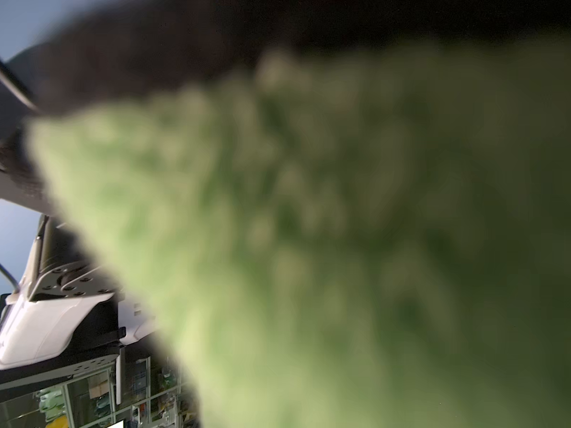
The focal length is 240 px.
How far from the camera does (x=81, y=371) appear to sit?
0.334 metres

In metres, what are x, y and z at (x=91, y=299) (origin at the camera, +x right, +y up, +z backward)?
(-0.176, -0.073, -0.234)

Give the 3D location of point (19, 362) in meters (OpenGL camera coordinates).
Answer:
(-0.292, -0.152, -0.289)

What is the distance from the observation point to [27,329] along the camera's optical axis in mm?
247

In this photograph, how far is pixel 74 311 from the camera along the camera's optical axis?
0.242 m

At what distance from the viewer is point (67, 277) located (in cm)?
19.8

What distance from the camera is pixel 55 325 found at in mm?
253

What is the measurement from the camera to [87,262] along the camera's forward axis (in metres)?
0.189

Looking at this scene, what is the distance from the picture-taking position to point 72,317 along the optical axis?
24.9 cm

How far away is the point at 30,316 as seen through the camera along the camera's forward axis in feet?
0.766

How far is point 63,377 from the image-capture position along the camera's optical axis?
33.5 centimetres
